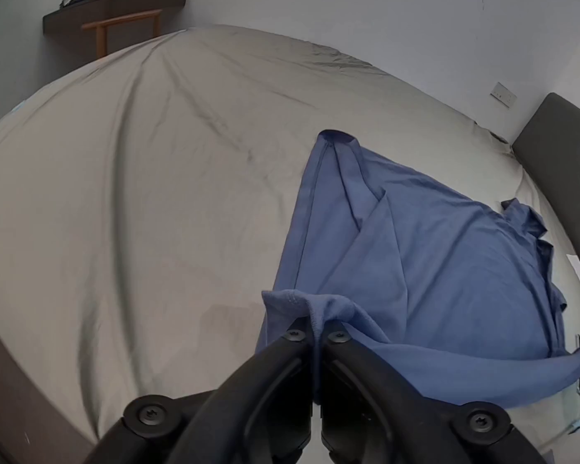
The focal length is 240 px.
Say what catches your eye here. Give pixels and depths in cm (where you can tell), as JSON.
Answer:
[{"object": "shirt", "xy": [419, 270], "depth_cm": 26.3}, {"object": "dark wall shelf", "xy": [118, 8]}]

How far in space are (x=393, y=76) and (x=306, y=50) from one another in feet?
1.680

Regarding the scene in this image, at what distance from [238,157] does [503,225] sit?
54.1 cm

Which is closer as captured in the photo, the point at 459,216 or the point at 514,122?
the point at 459,216

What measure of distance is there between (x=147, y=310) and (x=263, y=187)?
0.643 feet

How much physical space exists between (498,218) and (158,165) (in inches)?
25.35

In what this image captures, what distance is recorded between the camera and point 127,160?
0.274 metres

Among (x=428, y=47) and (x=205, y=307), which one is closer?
(x=205, y=307)

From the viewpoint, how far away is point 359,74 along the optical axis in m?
0.785

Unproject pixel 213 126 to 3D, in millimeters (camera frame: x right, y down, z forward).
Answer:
(-131, -169, 353)

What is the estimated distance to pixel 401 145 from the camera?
1.536 ft

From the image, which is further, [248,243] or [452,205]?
[452,205]

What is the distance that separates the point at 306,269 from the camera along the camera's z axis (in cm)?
24.2

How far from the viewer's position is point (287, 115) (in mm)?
424

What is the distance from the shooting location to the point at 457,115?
914 mm

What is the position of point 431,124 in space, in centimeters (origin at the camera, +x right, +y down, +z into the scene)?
(47.1, -36.1, 64.0)

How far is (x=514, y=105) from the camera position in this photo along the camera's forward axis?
80.1 cm

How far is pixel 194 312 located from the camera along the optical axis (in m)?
0.194
